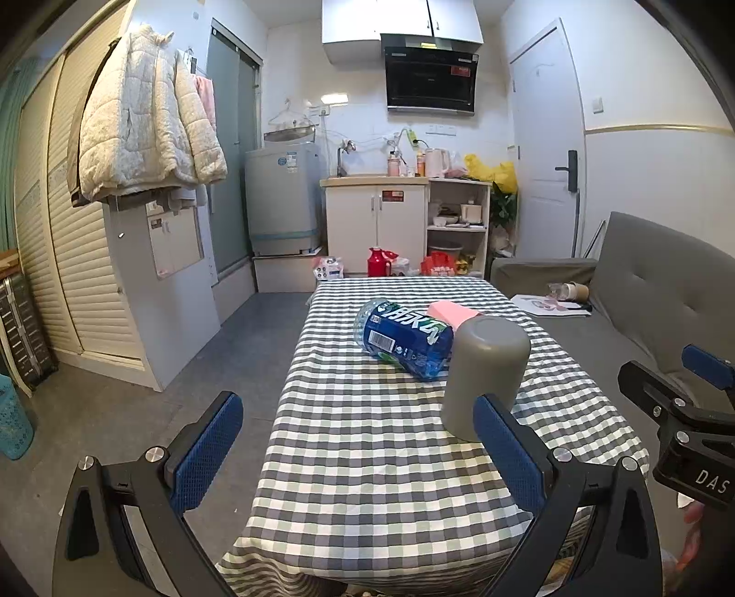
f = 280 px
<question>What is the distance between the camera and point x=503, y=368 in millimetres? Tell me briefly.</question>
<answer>From the lens, point x=503, y=368 is about 195 millimeters away.</answer>
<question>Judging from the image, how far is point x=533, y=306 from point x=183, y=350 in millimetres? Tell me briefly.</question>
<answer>The distance from point x=533, y=306 to point x=183, y=350 is 1561 millimeters.</answer>
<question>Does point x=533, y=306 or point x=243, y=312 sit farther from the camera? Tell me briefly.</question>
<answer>When point x=533, y=306 and point x=243, y=312 are compared by camera distance, the farther is point x=243, y=312.</answer>
